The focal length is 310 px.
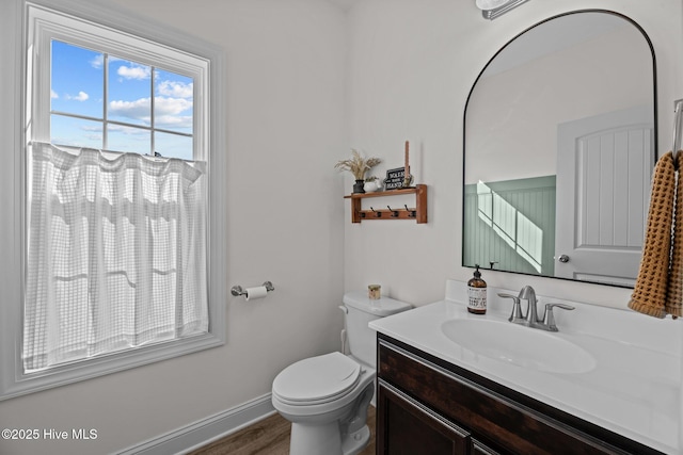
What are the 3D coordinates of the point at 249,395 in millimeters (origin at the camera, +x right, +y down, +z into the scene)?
(-560, 1023, 1861)

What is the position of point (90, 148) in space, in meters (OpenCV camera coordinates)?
(-1.12, -0.35, 1.36)

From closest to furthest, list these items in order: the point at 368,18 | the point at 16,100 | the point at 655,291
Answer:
the point at 655,291 < the point at 16,100 < the point at 368,18

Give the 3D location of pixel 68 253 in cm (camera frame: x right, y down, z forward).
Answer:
(-118, 11, 132)

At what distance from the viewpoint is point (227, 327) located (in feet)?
5.84

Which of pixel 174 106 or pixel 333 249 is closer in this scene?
pixel 174 106

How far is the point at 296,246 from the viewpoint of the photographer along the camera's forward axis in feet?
6.71

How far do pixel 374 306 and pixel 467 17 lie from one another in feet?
5.15

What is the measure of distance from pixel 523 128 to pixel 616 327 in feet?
2.76

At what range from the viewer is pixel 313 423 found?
1392mm

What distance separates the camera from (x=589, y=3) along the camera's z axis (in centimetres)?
115

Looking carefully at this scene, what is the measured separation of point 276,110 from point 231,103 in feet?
0.95

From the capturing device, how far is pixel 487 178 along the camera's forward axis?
1456 mm

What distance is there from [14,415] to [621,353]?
7.32 feet

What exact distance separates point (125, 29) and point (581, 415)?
2.17m

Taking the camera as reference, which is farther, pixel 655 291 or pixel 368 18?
pixel 368 18

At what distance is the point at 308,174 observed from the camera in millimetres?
2096

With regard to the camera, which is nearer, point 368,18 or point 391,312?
point 391,312

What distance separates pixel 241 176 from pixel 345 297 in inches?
38.1

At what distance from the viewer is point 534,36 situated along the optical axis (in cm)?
129

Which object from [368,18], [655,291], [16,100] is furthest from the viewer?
[368,18]

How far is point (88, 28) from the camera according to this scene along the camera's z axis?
139 cm

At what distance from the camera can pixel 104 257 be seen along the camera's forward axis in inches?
55.2
